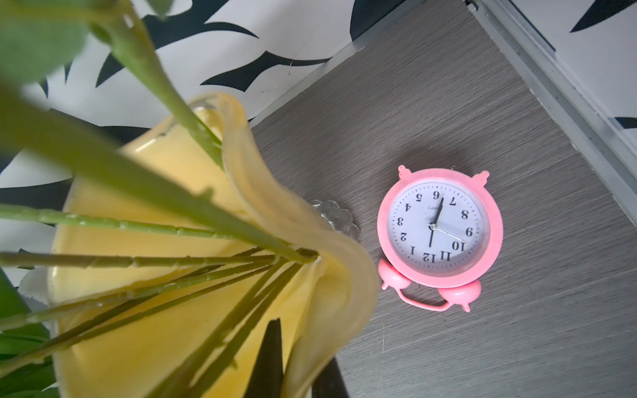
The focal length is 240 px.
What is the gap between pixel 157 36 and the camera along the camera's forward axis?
23.7 centimetres

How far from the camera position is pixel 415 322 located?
0.26 m

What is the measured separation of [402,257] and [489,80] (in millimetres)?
205

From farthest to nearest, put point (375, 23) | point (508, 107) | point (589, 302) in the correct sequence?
1. point (375, 23)
2. point (508, 107)
3. point (589, 302)

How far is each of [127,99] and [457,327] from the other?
1.450 feet

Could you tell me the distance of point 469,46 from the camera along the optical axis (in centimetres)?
27.8

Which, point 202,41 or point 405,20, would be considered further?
point 405,20

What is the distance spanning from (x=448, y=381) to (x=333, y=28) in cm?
40.5

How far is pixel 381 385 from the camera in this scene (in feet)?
0.86

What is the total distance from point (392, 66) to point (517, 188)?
0.626 feet

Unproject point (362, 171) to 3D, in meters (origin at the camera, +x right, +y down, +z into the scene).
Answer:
(0.054, -0.032, 0.300)

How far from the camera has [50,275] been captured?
0.358ft

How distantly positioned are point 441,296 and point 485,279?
4.4cm

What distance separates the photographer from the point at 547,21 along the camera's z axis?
0.27 meters

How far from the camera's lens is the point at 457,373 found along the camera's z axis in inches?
9.51

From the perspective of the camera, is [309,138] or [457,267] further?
[309,138]

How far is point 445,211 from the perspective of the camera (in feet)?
0.78

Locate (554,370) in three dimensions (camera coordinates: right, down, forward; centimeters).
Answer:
(20.8, 14.2, 21.9)

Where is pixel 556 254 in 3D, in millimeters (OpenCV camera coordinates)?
(219, 48, 228)

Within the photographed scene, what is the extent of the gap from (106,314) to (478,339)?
299 mm

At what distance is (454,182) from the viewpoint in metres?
0.23

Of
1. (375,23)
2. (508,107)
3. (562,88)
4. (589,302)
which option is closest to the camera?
(589,302)

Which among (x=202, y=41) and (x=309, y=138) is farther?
(x=309, y=138)
